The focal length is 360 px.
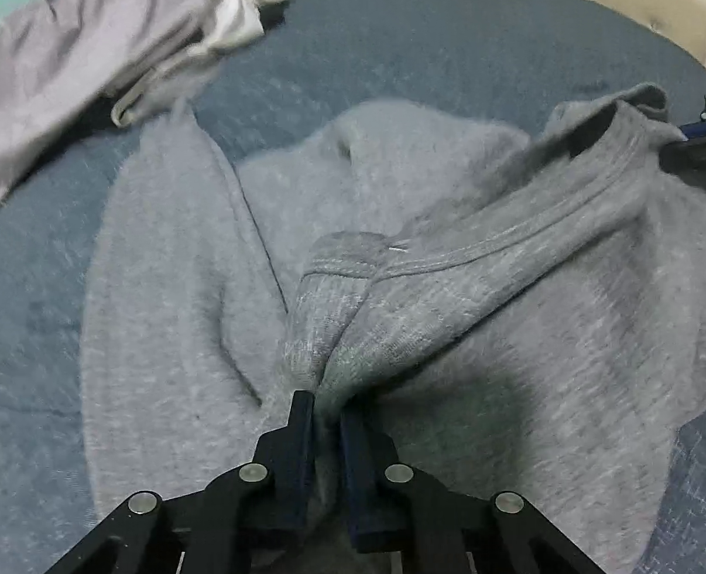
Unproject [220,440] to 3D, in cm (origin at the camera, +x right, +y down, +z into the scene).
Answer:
(-6.6, 7.8, 16.2)

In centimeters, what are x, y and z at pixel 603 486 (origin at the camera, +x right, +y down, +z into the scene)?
(9.7, 7.3, 9.6)

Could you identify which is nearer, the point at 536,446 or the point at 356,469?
the point at 356,469

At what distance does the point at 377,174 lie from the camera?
0.183 m

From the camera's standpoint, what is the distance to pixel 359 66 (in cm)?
36.6

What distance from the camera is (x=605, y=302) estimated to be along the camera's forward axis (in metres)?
0.129

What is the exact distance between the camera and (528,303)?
127mm

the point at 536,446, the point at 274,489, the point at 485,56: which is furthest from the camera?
the point at 485,56

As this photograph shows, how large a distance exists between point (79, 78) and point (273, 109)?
30.2 centimetres

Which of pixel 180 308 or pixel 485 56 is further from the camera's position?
pixel 485 56

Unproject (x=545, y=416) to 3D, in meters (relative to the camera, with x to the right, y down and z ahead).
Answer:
(0.073, 0.047, 0.114)

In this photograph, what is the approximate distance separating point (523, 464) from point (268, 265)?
0.169 meters

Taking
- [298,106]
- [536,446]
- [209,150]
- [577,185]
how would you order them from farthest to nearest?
[298,106] → [209,150] → [577,185] → [536,446]

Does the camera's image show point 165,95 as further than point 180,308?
Yes

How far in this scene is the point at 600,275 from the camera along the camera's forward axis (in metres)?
0.132

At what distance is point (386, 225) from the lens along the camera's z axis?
0.170m

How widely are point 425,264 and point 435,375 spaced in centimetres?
3.8

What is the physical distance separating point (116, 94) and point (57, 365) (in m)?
0.346

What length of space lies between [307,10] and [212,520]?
72.5 centimetres

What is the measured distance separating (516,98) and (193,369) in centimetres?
40.6

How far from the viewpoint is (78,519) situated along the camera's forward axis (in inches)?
5.42

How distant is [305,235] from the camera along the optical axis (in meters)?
0.206

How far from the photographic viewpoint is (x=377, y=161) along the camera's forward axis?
18.7 cm
